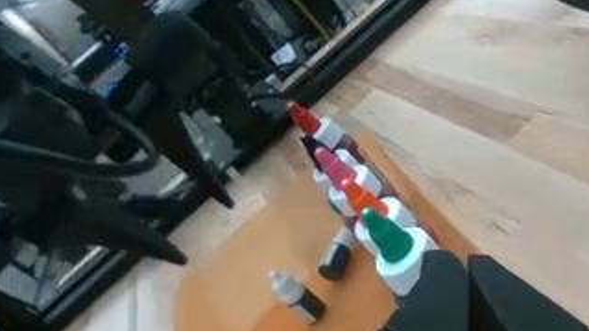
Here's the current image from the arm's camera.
Prompt: Taking pixel (512, 317) as the reference, how far behind it is pixel (449, 132) in depth?
Response: 42.5 cm

Prompt: Taking pixel (466, 239) as the reference, how far behind it is pixel (207, 233) in depth?
Response: 31.6 cm

Prompt: Taking pixel (47, 97) as the reference, how far behind it is pixel (216, 322) in depth?
Response: 17.4 cm

Prompt: How far back from the lens is pixel (355, 289)?
Response: 43.1 cm

Prompt: Pixel (47, 97) from pixel (449, 132), distance?
Response: 31.4 cm

